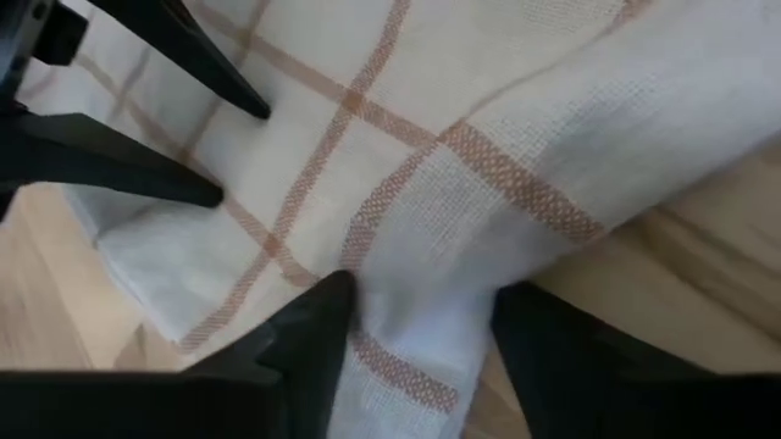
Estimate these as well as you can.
* **the striped cloth at pixel 486,123 left/right from fingers (cm):** 1.2 right
* **depth reading for the striped cloth at pixel 486,123 (cm):** 9.4
* **vertical end effector jog to the striped cloth at pixel 486,123 in wrist frame (cm):** 4.4 up
